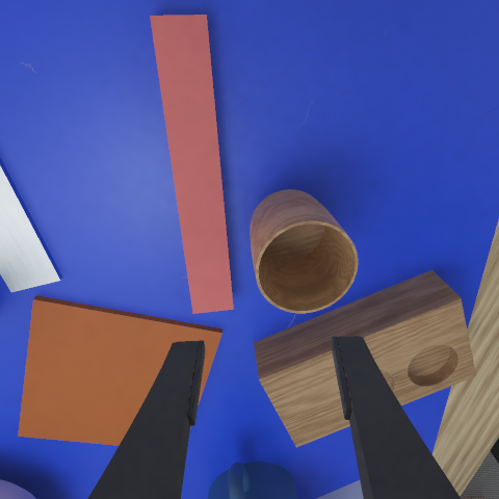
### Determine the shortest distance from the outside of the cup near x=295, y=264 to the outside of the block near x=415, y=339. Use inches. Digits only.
1.7

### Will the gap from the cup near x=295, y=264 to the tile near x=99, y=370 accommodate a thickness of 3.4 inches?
no

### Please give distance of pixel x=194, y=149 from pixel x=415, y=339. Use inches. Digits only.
6.4

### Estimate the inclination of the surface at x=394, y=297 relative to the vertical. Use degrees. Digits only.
0

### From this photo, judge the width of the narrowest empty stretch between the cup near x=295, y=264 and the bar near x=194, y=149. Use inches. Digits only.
0.5

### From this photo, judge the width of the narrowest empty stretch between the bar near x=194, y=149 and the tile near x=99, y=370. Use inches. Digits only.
0.6

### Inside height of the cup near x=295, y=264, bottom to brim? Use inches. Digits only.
1.9

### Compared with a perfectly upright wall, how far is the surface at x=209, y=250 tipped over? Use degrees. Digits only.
90

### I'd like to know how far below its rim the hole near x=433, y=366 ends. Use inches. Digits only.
0.4

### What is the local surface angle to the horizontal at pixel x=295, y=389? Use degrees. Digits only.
0

